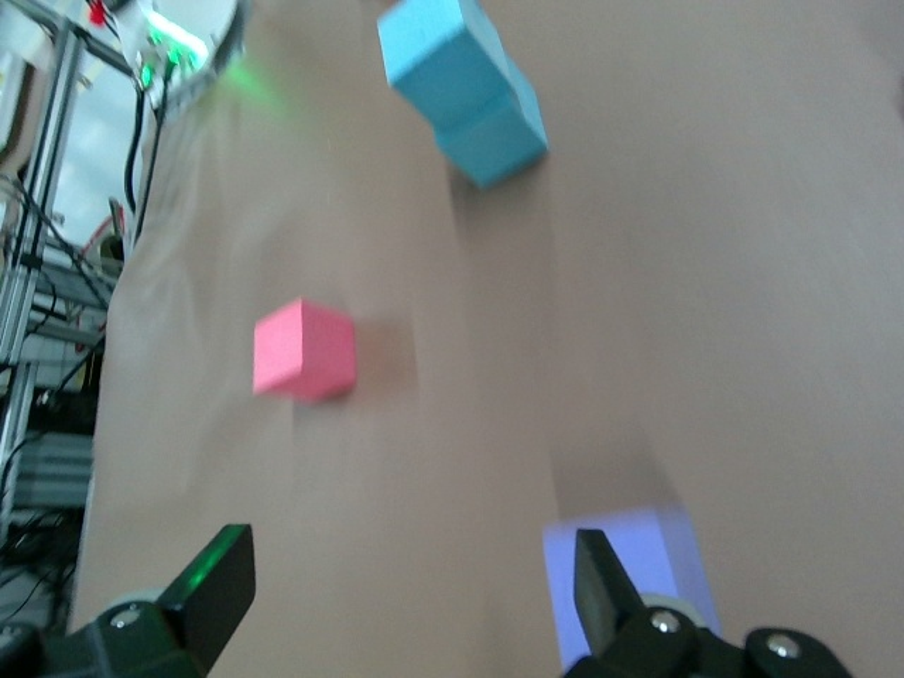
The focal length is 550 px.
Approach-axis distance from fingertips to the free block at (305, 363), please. Roughly 0.254 m ahead of the tips.
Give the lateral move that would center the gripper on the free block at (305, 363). Approximately 0.100 m to the left.
